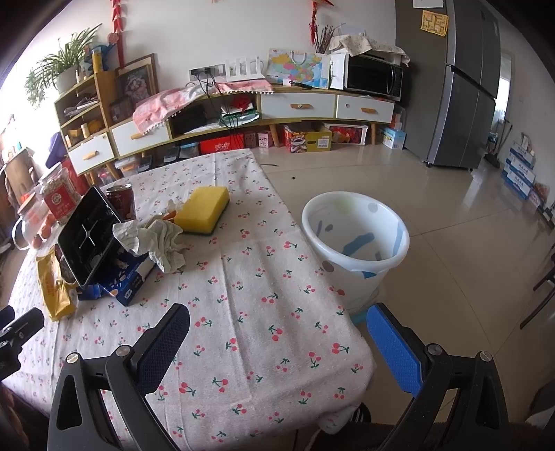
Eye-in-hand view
Checking pixel (165,175) against pixel (349,118), the farther from the camera turns out to be pixel (349,118).
In the real scene, pixel (423,264) and pixel (240,164) are separated by 69.0 cm, point to point.
Looking through the camera, pixel (423,264) is about 64.8 cm away.
Measured from the camera, pixel (247,86) is 95.5 cm away.
The additional distance from the camera to pixel (283,145), beyond pixel (240,164), is 85.1 cm.
The actual distance between pixel (349,118) and pixel (247,86) is close to 69.5 cm.
